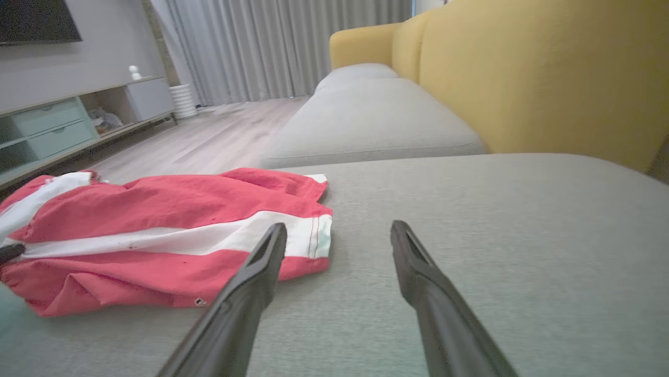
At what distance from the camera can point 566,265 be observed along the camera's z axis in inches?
7.82

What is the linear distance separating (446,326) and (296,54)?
12.572 feet

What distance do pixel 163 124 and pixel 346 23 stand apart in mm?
2462

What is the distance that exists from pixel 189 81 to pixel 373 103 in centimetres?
359.8

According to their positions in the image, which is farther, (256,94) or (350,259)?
(256,94)

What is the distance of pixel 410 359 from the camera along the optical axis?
0.15m

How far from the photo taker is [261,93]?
3.56m

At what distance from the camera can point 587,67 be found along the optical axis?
41.8cm

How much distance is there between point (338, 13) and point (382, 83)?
2514 millimetres

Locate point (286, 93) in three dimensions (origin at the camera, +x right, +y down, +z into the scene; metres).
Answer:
(-0.668, -1.595, 3.526)

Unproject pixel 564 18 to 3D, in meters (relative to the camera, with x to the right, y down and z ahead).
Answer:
(0.383, -0.319, 0.404)

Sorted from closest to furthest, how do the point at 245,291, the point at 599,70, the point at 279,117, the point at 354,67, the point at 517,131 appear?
1. the point at 245,291
2. the point at 599,70
3. the point at 517,131
4. the point at 354,67
5. the point at 279,117

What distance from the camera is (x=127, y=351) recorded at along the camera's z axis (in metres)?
0.18

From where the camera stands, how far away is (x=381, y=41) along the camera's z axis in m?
2.38

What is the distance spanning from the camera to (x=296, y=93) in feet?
11.54

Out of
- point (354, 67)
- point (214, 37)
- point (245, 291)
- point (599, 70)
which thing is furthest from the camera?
point (214, 37)

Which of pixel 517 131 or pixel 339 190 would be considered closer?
pixel 339 190

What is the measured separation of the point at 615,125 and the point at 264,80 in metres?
3.71

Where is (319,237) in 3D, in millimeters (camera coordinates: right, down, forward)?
(-13, 23, 214)

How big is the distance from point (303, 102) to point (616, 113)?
9.670 feet

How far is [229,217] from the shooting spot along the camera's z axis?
230 mm

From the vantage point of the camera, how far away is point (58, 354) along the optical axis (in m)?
0.18

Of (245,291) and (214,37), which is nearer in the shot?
(245,291)
